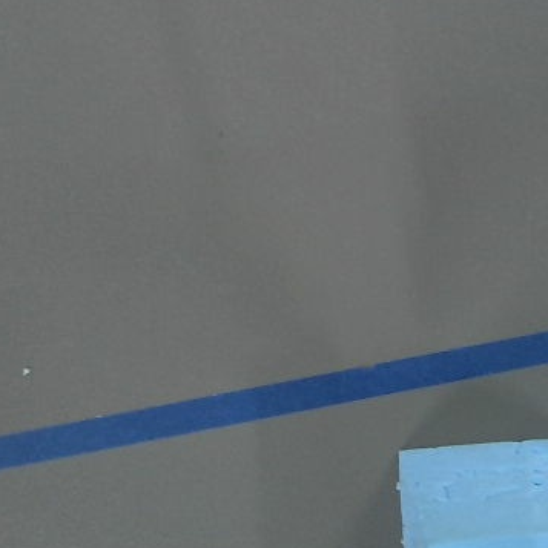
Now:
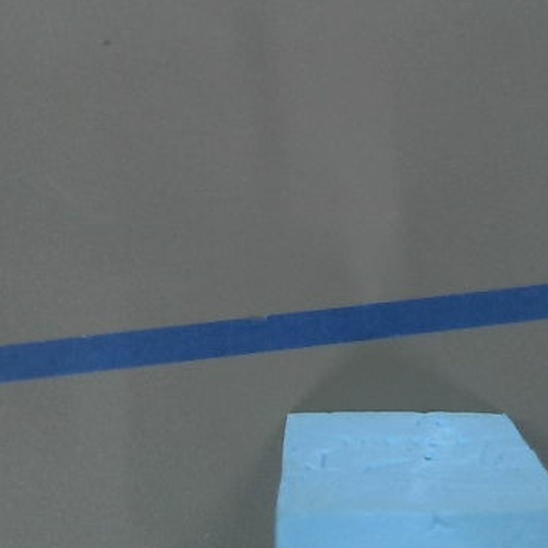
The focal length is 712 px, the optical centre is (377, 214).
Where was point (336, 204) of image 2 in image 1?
[429, 261]
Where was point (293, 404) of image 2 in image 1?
[402, 442]
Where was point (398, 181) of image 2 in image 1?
[482, 236]
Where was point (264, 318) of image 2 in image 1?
[372, 367]
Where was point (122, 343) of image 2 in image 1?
[248, 398]
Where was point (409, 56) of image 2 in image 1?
[484, 124]
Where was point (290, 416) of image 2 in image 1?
[402, 453]
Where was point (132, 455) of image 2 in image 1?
[263, 498]
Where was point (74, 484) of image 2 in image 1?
[213, 528]
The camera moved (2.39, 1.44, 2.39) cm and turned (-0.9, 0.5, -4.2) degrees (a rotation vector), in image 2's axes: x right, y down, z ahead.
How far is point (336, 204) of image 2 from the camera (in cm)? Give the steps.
Match in image 1: (429, 261)
Lens distortion: small
With the camera's turn undone = (429, 261) rotated by (0.9, -0.5, 4.2) degrees = (420, 253)
Parallax in x = 420 − 336 = 84 px
Pixels from centre = 420 − 377 = 43 px
Depth = (focal length × move right − pixels from centre × move ahead) ÷ parallax = (712 × 2.39 − 43 × 2.39) ÷ 84 = (1701.68 − 102.77) ÷ 84 = 1598.91 ÷ 84 = 19.0 cm
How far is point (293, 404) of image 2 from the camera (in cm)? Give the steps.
Match in image 1: (402, 442)
Lens distortion: small
With the camera's turn undone = (402, 442) rotated by (0.9, -0.5, 4.2) degrees = (379, 431)
Parallax in x = 379 − 293 = 86 px
Pixels from centre = 379 − 377 = 2 px
Depth = (focal length × move right − pixels from centre × move ahead) ÷ parallax = (712 × 2.39 − 2 × 2.39) ÷ 86 = (1701.68 − 4.78) ÷ 86 = 1696.9 ÷ 86 = 19.7 cm
